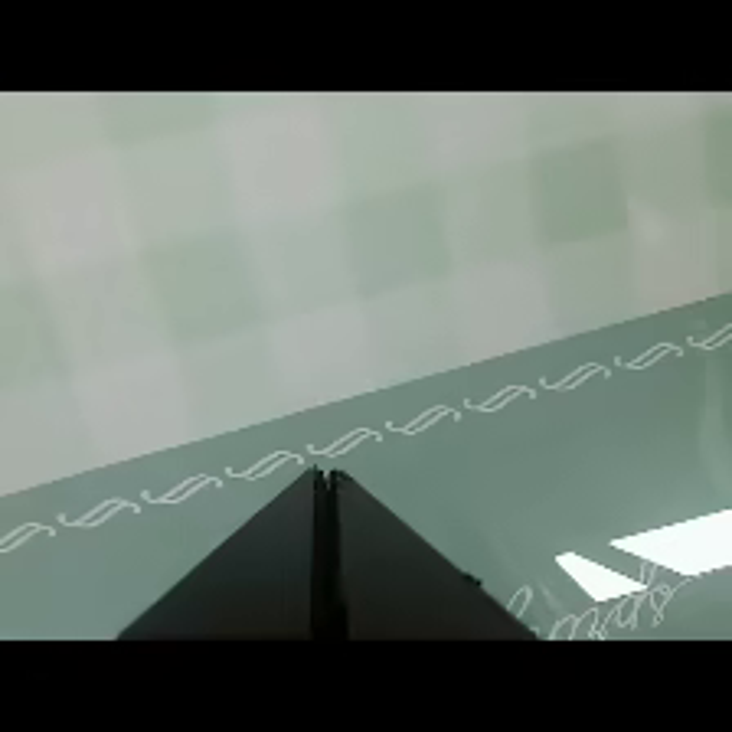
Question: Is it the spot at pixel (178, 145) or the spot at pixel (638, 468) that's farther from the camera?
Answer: the spot at pixel (638, 468)

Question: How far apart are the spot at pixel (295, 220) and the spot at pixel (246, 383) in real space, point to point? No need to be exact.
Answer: 7 cm

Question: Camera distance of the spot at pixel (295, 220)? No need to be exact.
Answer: 31 cm

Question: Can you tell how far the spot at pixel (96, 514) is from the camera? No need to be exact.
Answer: 32 cm

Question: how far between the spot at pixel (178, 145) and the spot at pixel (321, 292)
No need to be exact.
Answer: 8 cm

